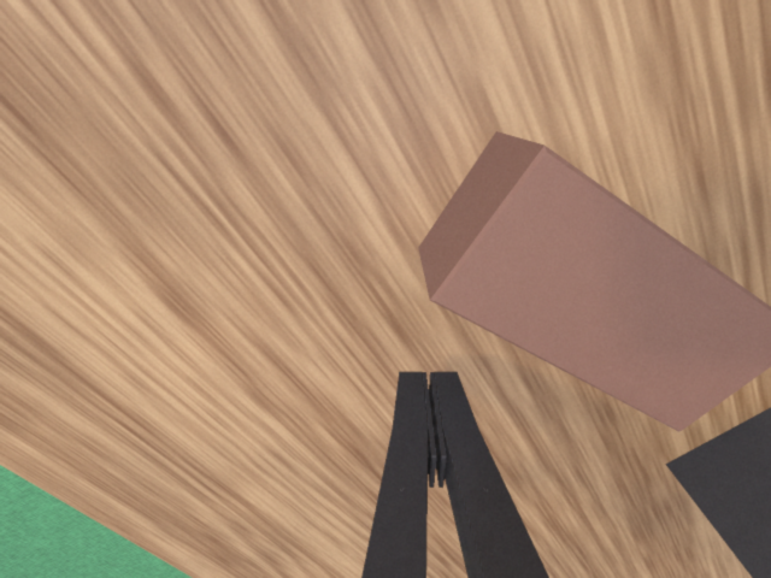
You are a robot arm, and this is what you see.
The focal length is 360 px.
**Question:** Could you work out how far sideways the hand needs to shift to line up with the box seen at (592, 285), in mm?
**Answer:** right: 31 mm

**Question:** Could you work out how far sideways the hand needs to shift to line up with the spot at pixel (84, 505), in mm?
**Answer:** left: 153 mm

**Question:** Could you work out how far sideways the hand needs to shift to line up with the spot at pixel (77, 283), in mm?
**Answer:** left: 110 mm

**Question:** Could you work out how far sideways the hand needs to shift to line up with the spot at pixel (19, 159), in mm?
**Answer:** left: 110 mm

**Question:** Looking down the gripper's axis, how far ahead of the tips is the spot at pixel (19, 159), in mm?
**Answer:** around 19 mm

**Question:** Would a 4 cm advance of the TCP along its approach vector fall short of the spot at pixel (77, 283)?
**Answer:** no

